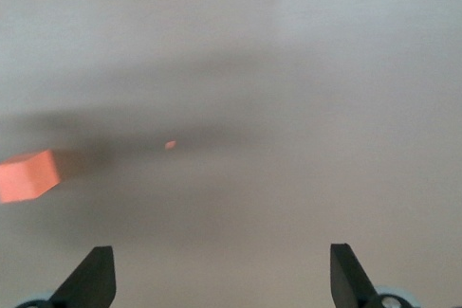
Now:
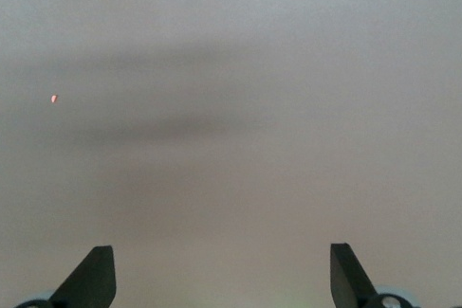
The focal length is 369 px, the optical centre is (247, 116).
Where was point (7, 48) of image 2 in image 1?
[125, 98]
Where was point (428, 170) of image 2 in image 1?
out of view
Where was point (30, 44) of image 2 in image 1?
[147, 92]
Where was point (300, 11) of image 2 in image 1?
[429, 49]
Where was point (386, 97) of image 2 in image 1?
out of view
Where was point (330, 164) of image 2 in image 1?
[461, 211]
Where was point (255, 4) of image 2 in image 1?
[379, 43]
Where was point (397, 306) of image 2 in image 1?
on the gripper
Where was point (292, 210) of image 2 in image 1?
[416, 261]
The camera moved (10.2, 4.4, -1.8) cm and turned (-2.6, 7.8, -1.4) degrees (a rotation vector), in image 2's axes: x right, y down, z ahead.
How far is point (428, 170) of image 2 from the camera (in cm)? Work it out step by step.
Match in image 1: out of view, so can't triangulate
Estimated depth ~ 61.1 cm
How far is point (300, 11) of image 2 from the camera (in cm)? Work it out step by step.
Match in image 1: (429, 49)
Lens distortion: small
Corrected for the turn = (429, 49) rotated by (2.6, -7.8, 1.4) degrees = (373, 39)
Shift in x = 373 - 300 = 73 px
Pixels from centre = 373 - 247 = 126 px
Depth = (focal length * move right - pixels from centre * move ahead) / shift = (369 * 10.2 - 126 * (-1.8)) / 73 = (3763.8 - (-226.8)) / 73 = 3990.6 / 73 = 54.7 cm
